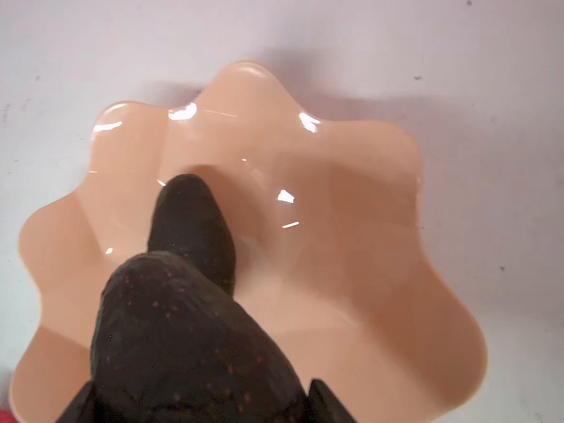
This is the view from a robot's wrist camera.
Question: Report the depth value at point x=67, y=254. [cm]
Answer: Roughly 20.0 cm

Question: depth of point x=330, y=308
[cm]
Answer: Roughly 21.3 cm

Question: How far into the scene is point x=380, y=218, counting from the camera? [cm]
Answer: Roughly 19.6 cm

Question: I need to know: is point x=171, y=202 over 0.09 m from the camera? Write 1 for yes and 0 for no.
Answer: 1

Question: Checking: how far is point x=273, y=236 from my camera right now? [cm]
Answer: Roughly 22.9 cm

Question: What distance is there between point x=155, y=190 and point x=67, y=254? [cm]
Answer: Roughly 7.6 cm

